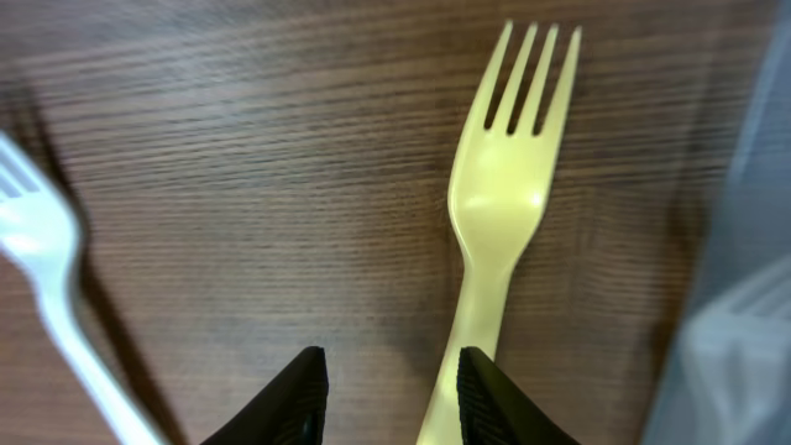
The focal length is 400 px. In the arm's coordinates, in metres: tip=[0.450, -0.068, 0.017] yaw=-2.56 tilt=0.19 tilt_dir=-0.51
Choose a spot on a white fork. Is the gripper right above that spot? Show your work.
White fork: at (40, 223)
Going straight down, the gripper lands at: (401, 308)
Gap right in the image ~ -0.110 m
Gap up in the image ~ 0.024 m
Image right, in the arm's axes = (cos(yaw), sin(yaw)) = (cos(-2.56), sin(-2.56)) = (-0.836, -0.549)
Image up, in the arm's axes = (-sin(yaw), cos(yaw)) = (0.549, -0.836)
Move = gap right * image right + gap up * image up = -0.110 * (-0.836, -0.549) + 0.024 * (0.549, -0.836) = (0.105, 0.040) m
Target = tip + move = (0.450, -0.068) + (0.105, 0.040) = (0.555, -0.028) m
Length of the move = sqrt(0.105**2 + 0.040**2) = 0.112 m
Lined up (within 0.02 m)? 0.112 >= 0.02, so no
